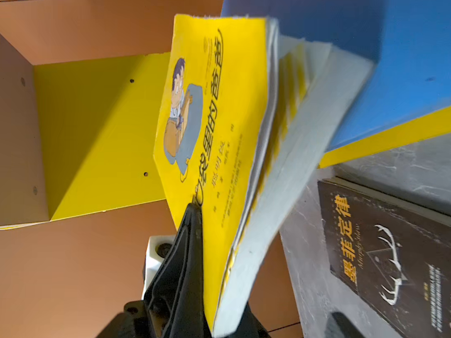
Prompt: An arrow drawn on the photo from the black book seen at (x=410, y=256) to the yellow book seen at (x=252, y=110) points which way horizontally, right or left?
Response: left

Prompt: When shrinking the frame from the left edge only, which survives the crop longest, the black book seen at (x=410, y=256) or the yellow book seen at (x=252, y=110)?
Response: the black book

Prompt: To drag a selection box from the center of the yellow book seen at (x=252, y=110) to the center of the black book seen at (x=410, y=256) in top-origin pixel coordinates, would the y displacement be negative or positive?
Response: positive

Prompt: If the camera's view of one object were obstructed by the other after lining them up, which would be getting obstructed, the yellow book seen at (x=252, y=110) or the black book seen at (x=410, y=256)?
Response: the black book

